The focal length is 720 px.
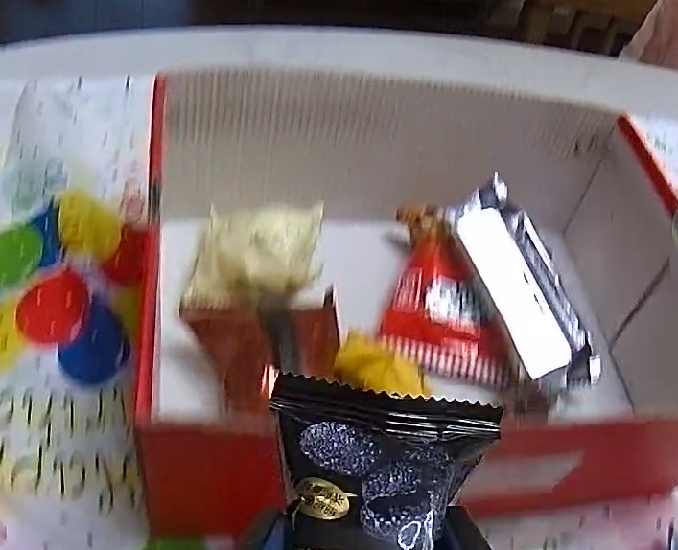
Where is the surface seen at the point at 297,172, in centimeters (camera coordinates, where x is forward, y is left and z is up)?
(42.7, 2.5, 6.1)

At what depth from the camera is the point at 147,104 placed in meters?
0.52

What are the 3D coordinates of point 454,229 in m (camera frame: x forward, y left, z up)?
(0.402, -0.065, 0.026)

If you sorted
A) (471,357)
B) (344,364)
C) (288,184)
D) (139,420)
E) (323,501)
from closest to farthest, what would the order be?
(323,501), (139,420), (344,364), (471,357), (288,184)

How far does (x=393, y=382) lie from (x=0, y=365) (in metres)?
0.21

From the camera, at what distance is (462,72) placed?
2.046ft

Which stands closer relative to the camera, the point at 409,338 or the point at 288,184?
the point at 409,338

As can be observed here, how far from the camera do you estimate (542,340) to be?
1.215 feet

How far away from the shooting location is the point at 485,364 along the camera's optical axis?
38.3 centimetres

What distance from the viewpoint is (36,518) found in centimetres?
29.8

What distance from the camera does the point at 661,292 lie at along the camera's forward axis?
37.8 centimetres

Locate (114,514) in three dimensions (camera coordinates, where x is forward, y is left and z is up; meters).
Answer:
(0.307, 0.105, -0.108)

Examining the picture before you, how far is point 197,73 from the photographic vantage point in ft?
1.20

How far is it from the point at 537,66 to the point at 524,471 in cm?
48.4

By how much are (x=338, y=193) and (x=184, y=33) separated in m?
0.26

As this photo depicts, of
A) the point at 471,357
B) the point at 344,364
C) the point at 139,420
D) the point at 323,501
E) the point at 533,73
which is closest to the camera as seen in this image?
the point at 323,501

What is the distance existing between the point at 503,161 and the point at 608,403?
0.534 feet

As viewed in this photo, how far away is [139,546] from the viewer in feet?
0.98

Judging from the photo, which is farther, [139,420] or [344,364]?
[344,364]

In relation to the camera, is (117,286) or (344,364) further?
(117,286)

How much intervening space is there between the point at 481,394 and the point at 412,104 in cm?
16.8

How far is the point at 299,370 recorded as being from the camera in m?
0.32

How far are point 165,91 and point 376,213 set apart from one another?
0.520 feet
